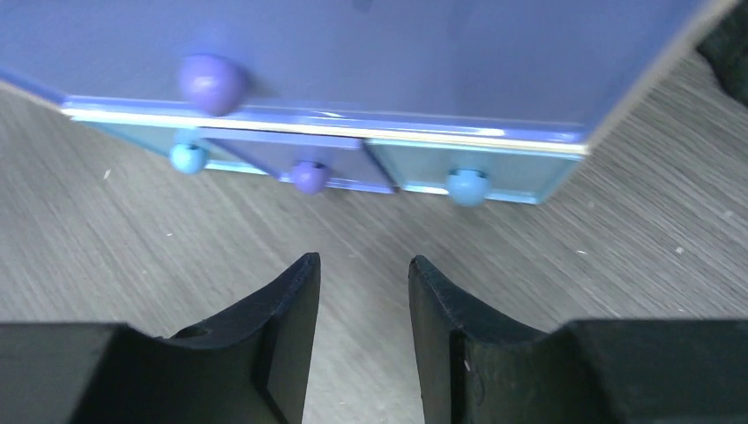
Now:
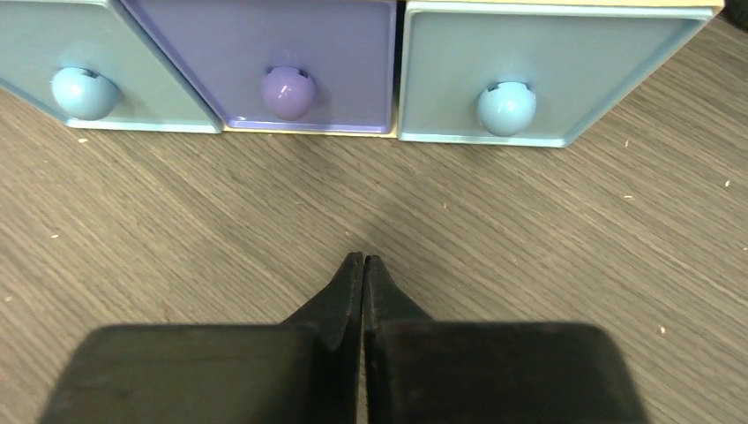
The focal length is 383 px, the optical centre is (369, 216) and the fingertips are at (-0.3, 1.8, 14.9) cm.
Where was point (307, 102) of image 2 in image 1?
[322, 181]
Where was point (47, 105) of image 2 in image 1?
[168, 153]
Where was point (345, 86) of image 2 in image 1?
[350, 169]
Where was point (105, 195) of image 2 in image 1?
[200, 209]
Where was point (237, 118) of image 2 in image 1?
[284, 176]
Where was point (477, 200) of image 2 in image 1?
[452, 241]
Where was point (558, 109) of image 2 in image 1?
[517, 182]
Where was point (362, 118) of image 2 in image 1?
[372, 183]
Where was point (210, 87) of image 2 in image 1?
[262, 159]
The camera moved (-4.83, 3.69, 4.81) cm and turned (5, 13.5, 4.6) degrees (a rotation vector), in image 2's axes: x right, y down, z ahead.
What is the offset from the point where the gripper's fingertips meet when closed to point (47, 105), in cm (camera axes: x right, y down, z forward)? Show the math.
Match in image 1: (168, 153)
Lens distortion: small
With the camera's turn undone = (168, 153) rotated by (-5, -13.5, -4.6) degrees = (33, 202)
Shift in y = 202 − 105 = 97 px
Pixels from centre = 202 − 216 = -14 px
Depth = (focal length × move down − pixels from centre × move ahead) ÷ shift = (383 × 3.69 − (-14) × 4.81) ÷ 97 = (1413.27 − (-67.34)) ÷ 97 = 1480.61 ÷ 97 = 15.3 cm
Right of the camera ≈ -13.1 cm
Down from the camera ≈ -4.5 cm
Offset = (right, down, depth) − fingertips = (-13.1, -4.5, 15.3) − (-0.3, 1.8, 14.9) = (-12.8, -6.3, 0.4) cm
If I closed now, would that point be between the fingertips? no
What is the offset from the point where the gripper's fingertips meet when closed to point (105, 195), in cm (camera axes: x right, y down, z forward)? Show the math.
Match in image 1: (200, 209)
Lens distortion: small
With the camera's turn undone = (200, 209) rotated by (-5, -13.5, -4.6) degrees = (78, 264)
Shift in y = 264 − 195 = 69 px
Pixels from centre = 264 − 216 = 48 px
Depth = (focal length × move down − pixels from centre × move ahead) ÷ shift = (383 × 3.69 − 48 × 4.81) ÷ 69 = (1413.27 − 230.88) ÷ 69 = 1182.39 ÷ 69 = 17.1 cm
Right of the camera = (x − centre x) × depth ÷ focal length = (105 − 369) × 17.1 ÷ 383 = -11.8 cm
Down from the camera = (y − centre y) × depth ÷ focal length = (195 − 216) × 17.1 ÷ 383 = -0.9 cm
Offset = (right, down, depth) − fingertips = (-11.8, -0.9, 17.1) − (-0.3, 1.8, 14.9) = (-11.5, -2.7, 2.2) cm
If I closed now, would that point be between the fingertips? no
